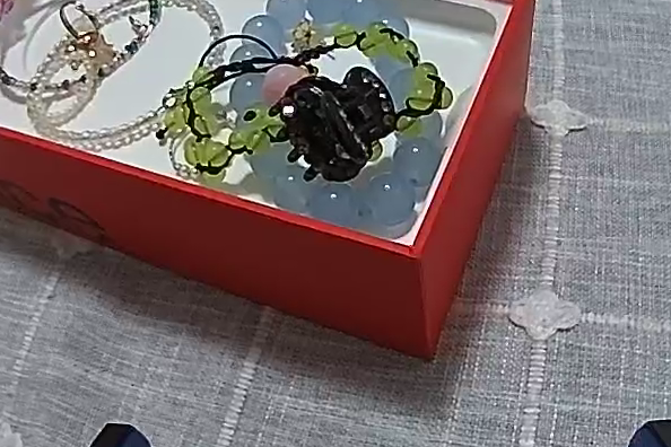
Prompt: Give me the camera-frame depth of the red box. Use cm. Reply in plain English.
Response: The scene depth at the red box is 14.8 cm.

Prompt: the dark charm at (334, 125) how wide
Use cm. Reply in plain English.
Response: The dark charm at (334, 125) has a width of 2.4 cm.

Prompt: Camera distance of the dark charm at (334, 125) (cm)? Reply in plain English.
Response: The camera is separated from the dark charm at (334, 125) by 14.2 cm.

